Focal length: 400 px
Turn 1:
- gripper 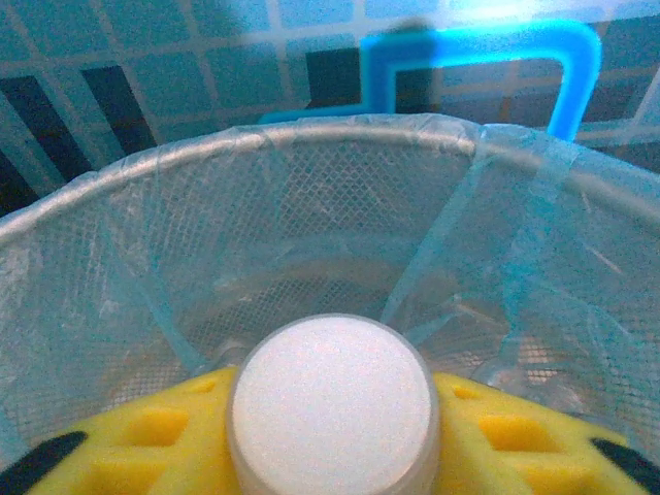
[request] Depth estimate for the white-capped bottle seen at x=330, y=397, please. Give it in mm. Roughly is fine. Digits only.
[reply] 70
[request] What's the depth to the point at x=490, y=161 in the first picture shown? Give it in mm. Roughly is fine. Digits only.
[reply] 142
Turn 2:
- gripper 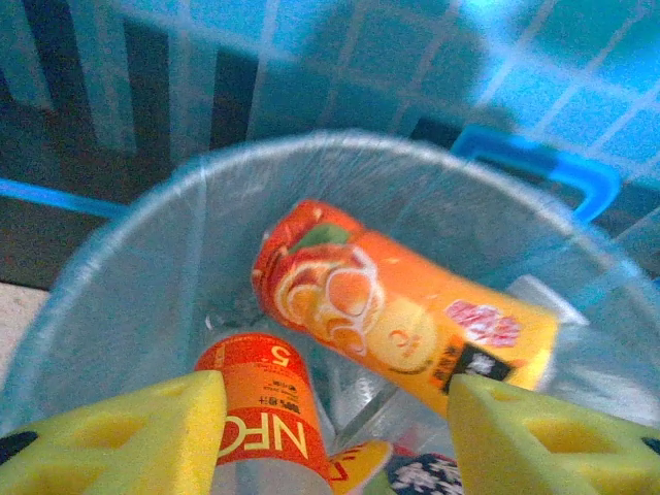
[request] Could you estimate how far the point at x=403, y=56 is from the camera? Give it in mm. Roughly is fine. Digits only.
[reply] 189
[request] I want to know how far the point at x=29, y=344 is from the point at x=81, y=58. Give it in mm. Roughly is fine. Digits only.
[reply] 160
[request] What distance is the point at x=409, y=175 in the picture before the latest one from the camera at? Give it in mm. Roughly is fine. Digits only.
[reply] 160
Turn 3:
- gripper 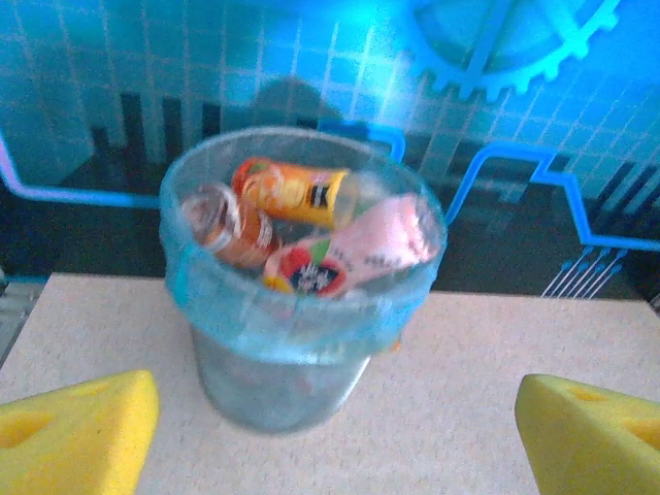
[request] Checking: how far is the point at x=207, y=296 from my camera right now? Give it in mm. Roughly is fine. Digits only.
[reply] 281
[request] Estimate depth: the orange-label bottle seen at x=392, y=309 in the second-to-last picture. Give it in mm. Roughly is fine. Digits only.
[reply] 160
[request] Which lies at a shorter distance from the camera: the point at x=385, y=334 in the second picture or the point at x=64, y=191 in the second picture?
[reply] point at x=385, y=334 in the second picture
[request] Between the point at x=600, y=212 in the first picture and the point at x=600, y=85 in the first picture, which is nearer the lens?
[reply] point at x=600, y=212 in the first picture
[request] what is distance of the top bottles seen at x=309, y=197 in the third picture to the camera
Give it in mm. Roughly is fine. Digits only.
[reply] 393
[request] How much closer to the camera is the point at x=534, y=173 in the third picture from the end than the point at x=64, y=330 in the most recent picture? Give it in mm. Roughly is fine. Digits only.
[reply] 396
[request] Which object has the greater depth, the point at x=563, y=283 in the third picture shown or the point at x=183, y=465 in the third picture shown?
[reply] point at x=563, y=283 in the third picture shown
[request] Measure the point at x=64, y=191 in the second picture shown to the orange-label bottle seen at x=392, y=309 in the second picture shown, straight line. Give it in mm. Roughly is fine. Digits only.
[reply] 247
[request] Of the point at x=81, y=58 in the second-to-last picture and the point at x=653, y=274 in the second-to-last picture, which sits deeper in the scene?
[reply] point at x=653, y=274 in the second-to-last picture
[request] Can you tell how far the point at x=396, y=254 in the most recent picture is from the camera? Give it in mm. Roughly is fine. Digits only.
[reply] 316
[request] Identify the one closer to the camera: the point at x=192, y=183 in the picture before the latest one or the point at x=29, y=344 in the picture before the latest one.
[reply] point at x=29, y=344 in the picture before the latest one
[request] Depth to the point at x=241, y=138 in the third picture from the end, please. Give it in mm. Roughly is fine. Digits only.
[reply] 160
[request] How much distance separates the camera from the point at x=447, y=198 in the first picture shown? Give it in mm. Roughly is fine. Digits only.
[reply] 159
